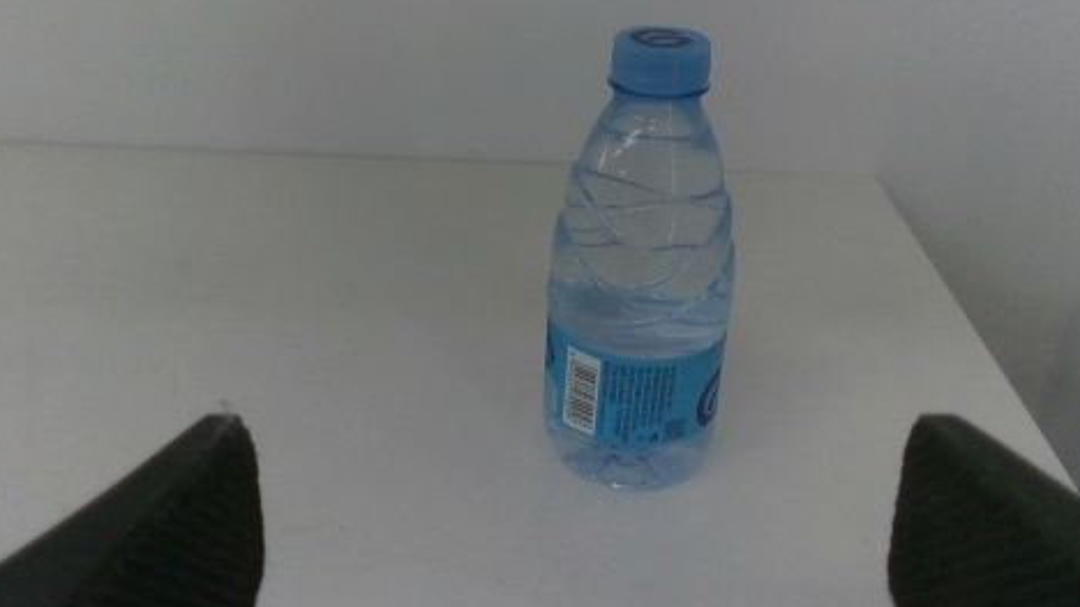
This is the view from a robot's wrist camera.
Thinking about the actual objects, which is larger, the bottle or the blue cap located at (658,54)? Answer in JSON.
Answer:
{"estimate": "bottle"}
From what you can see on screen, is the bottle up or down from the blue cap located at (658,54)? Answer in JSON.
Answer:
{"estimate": "down"}
